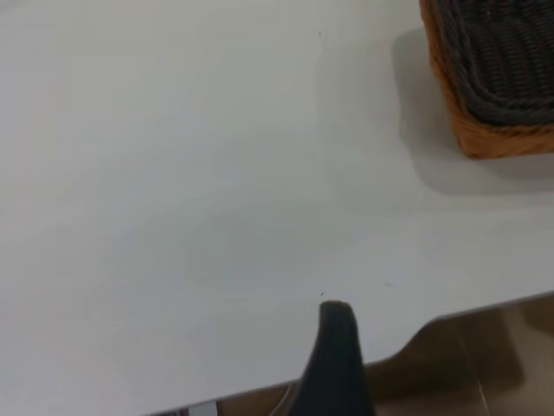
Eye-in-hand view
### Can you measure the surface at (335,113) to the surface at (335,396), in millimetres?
488 mm

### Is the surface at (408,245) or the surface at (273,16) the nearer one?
the surface at (408,245)

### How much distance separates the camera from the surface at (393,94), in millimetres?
560 mm

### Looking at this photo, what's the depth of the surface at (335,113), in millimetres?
553 mm

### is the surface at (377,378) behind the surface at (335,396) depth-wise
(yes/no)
yes

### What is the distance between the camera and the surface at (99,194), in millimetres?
523 mm

